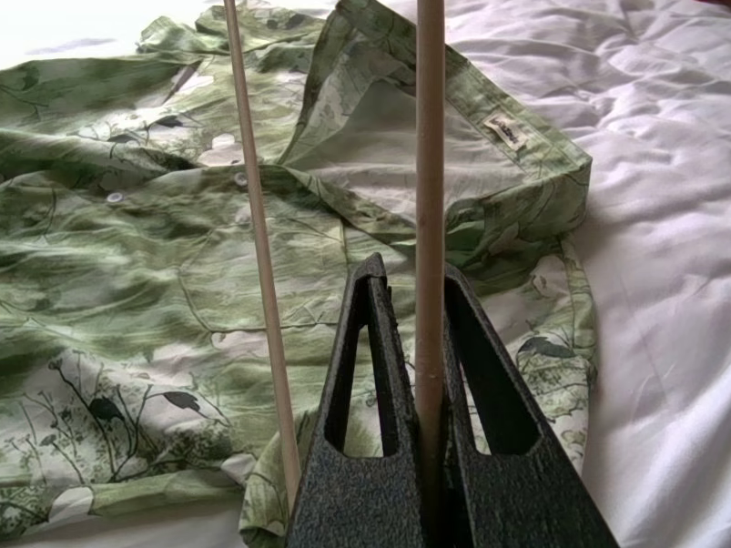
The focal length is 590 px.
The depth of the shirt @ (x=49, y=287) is 41 centimetres.
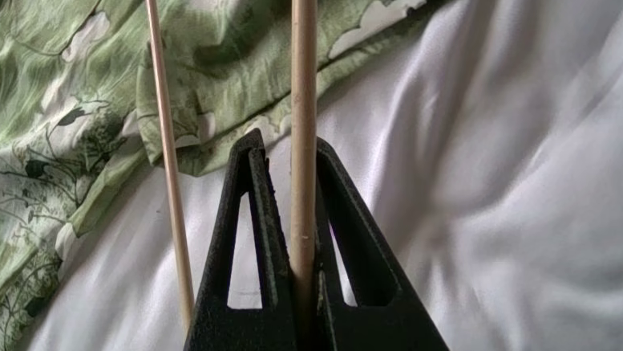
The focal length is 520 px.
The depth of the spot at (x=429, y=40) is 23 centimetres.
